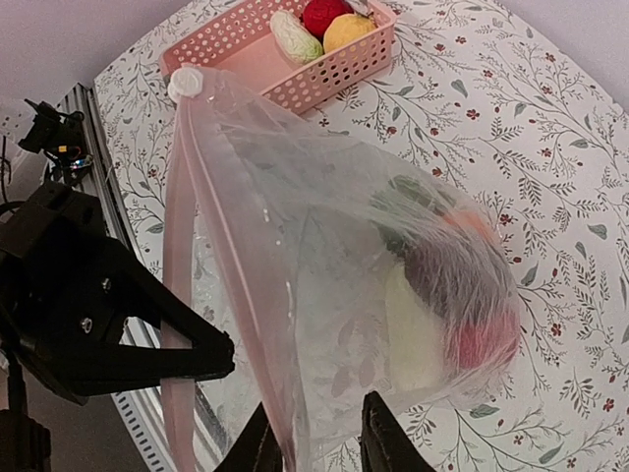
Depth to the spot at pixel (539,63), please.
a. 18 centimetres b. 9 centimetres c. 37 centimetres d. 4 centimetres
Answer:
c. 37 centimetres
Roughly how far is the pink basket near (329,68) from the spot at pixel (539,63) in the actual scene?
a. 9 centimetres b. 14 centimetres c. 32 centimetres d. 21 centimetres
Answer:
c. 32 centimetres
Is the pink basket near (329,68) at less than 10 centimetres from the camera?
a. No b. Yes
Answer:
a. No
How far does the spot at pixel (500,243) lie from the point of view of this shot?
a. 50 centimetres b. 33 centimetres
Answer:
b. 33 centimetres
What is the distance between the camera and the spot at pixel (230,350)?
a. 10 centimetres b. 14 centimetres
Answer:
b. 14 centimetres
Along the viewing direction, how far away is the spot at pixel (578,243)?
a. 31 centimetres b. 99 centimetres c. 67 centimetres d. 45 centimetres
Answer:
a. 31 centimetres
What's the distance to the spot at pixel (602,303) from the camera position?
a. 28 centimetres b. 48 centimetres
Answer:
a. 28 centimetres
